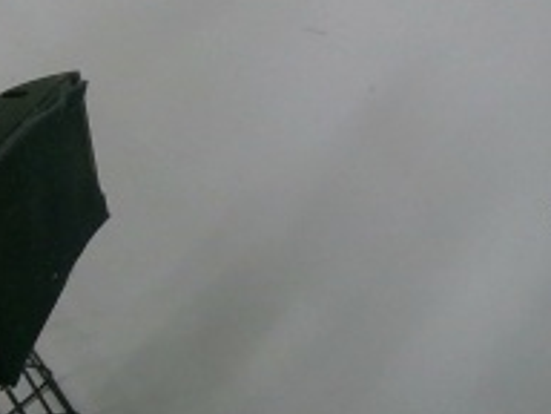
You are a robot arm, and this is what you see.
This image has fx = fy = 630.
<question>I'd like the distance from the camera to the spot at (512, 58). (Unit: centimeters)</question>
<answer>17.3 cm.</answer>
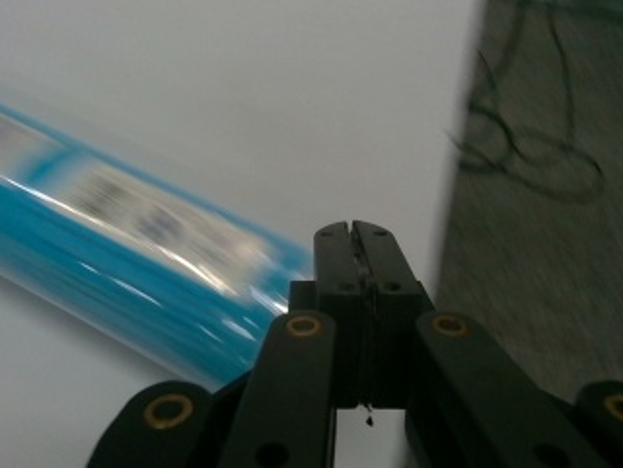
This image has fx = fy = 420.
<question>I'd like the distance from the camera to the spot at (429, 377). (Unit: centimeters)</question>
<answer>6.6 cm.</answer>
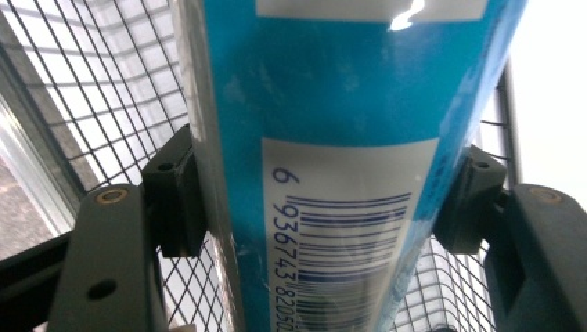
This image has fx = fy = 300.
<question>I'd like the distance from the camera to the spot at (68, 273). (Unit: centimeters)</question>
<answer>5.4 cm.</answer>
